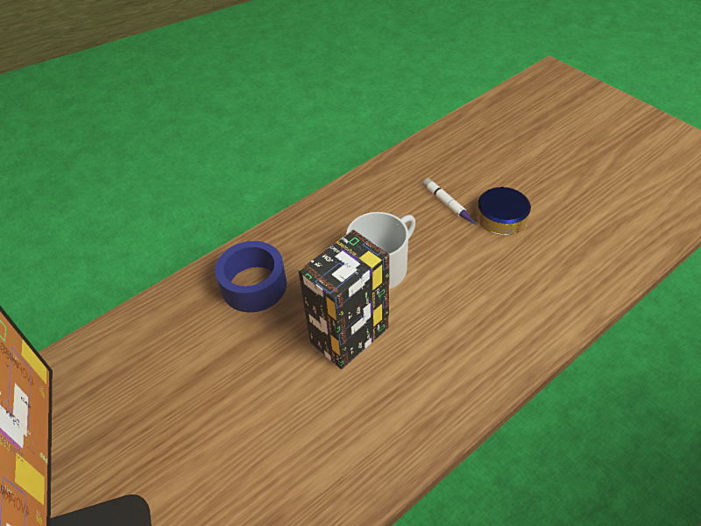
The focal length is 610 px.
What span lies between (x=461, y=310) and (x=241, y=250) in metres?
0.344

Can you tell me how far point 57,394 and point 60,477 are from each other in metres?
0.123

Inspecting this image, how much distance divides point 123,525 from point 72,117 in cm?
217.1

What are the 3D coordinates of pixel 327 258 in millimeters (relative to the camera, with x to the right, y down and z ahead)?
(-29, -6, 761)

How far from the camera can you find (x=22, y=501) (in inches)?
23.21

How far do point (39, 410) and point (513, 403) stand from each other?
577 mm

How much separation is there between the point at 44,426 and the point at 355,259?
0.405 m

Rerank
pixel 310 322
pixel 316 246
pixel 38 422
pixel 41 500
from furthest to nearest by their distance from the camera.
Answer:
pixel 316 246 > pixel 310 322 > pixel 38 422 > pixel 41 500

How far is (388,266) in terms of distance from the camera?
2.549ft

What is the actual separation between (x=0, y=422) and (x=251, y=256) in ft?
1.440

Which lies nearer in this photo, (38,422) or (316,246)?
(38,422)

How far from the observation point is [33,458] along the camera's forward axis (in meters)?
0.640

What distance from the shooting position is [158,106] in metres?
2.508

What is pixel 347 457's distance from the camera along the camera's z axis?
0.763 metres

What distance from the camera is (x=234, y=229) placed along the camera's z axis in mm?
2038

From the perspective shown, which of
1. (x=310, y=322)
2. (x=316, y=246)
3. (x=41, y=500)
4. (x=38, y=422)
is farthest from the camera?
(x=316, y=246)

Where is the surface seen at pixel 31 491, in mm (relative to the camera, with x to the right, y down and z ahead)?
(-321, 230, 614)

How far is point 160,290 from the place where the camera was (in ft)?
3.110

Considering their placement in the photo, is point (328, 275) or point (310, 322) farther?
point (310, 322)

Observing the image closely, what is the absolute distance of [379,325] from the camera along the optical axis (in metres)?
0.858

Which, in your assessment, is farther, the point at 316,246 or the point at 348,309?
the point at 316,246

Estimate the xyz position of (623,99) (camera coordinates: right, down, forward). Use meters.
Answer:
(0.544, -0.326, 1.217)

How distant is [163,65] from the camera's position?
270.9 cm
